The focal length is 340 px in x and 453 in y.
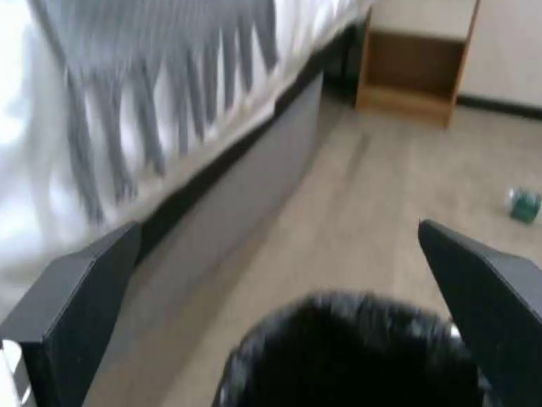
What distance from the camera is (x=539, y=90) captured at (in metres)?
1.599

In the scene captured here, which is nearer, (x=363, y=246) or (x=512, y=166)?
(x=363, y=246)

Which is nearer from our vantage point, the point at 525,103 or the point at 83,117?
the point at 83,117

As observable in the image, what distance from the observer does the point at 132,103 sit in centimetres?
30.6

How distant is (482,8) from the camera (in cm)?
158.5

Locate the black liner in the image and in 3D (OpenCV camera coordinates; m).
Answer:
(359,383), at (0.085, 0.131, 0.332)

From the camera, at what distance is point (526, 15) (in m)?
1.539

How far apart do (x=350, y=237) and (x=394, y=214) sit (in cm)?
17.6

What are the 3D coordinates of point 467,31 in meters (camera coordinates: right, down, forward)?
(0.737, -0.483, 1.355)

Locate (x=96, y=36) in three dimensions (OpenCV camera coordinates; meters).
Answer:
(-0.141, -0.101, 0.271)

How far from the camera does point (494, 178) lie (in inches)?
46.96

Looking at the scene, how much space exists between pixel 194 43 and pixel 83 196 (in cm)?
19.4

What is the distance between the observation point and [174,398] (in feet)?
1.798

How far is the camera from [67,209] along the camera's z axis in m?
0.263

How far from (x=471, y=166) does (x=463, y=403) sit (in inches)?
43.58

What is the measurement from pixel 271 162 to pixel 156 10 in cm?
56.3

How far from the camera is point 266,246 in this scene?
0.851m

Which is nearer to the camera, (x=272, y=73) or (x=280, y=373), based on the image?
(x=280, y=373)
